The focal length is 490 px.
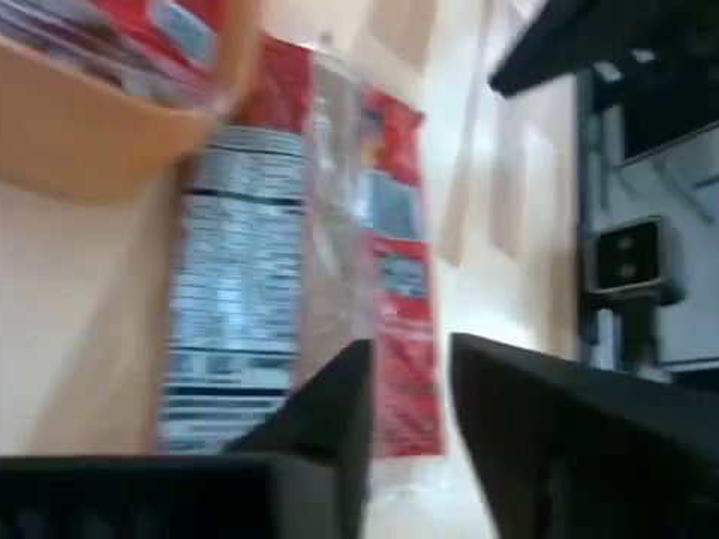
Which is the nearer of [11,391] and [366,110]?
[11,391]

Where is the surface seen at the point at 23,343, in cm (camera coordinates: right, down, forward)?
(-9.1, 2.0, 13.1)

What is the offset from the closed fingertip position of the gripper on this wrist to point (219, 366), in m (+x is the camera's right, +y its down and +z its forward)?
(-0.057, 0.012, 0.050)

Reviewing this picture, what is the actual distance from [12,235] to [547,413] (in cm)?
14.4

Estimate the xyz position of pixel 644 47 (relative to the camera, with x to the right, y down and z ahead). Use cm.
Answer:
(10.4, -8.1, 17.4)

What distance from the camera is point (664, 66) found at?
0.577 ft

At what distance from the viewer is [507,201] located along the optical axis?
31.2 centimetres

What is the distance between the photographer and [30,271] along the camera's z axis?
13.6 centimetres

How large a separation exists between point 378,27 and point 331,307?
17.6 cm

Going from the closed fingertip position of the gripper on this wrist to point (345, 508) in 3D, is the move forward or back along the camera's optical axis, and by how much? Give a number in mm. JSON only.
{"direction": "back", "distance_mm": 48}

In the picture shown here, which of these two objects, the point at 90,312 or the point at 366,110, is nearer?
the point at 90,312

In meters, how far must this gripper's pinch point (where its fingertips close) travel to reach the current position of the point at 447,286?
0.147

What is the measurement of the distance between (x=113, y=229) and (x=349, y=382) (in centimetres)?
11.2

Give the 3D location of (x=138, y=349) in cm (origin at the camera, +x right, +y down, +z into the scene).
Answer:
(-6.8, 2.5, 15.0)

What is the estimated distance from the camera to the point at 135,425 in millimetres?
144

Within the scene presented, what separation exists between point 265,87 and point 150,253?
0.086m

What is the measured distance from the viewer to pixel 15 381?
128mm

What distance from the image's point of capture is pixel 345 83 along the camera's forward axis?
229 millimetres

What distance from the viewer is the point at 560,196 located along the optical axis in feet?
1.154

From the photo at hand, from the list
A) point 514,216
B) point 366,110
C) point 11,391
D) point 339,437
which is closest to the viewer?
point 339,437

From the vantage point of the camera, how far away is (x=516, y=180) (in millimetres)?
325

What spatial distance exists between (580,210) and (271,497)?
363mm

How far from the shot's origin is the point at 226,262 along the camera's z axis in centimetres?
17.1

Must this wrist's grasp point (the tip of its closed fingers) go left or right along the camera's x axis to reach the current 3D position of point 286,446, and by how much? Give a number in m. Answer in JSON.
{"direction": "left", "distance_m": 0.020}

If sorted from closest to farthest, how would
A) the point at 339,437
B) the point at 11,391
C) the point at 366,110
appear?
the point at 339,437
the point at 11,391
the point at 366,110

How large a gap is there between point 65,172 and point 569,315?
29.2cm
